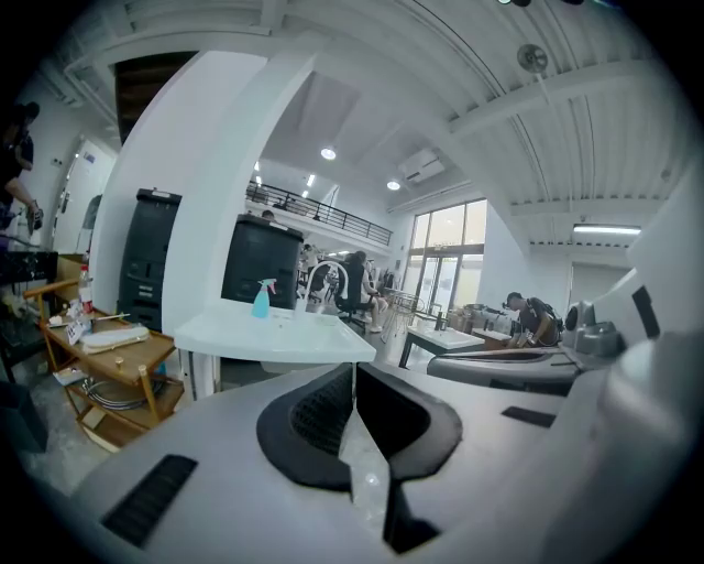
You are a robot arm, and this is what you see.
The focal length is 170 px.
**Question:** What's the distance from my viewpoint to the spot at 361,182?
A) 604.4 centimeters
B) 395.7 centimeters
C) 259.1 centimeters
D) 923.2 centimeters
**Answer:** A

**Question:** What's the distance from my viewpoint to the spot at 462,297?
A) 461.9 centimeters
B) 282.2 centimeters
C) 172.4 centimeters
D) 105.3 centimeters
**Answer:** A

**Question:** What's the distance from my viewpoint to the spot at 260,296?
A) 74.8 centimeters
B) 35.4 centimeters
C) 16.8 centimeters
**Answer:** A

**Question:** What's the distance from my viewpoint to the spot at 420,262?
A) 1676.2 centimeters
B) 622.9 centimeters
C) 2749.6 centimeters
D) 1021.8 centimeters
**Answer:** B

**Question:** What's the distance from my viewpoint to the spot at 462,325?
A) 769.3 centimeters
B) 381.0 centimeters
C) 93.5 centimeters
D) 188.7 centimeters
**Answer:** B

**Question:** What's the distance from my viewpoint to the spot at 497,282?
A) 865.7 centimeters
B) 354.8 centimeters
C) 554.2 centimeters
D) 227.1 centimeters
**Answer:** B

